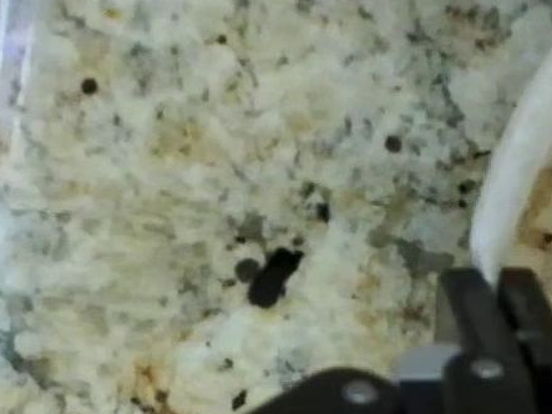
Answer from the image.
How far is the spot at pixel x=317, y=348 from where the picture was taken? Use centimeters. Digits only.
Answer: 23.8
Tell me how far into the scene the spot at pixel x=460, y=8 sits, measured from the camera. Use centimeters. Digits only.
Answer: 23.7
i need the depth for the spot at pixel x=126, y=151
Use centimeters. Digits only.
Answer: 22.3
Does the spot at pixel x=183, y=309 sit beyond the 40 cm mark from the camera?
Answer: no
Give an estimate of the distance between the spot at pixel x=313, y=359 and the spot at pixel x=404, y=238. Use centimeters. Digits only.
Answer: 4.0
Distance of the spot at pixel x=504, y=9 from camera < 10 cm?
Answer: no
